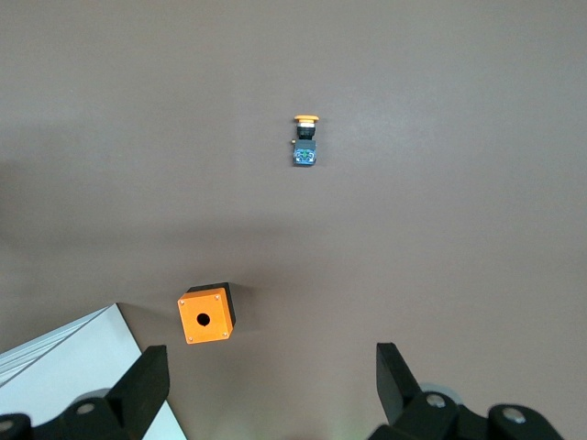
- Distance (the surface at (553, 279), the surface at (24, 88)): 95.5 cm
- the surface at (348, 199) depth from viewpoint: 60.0 cm
- the surface at (409, 365) to the surface at (428, 283) straight line: 15.7 cm
- d(the surface at (348, 199), the surface at (510, 174)): 27.2 cm
- the surface at (564, 171) depth estimate: 58.1 cm
- the surface at (510, 174) z-depth: 58.5 cm
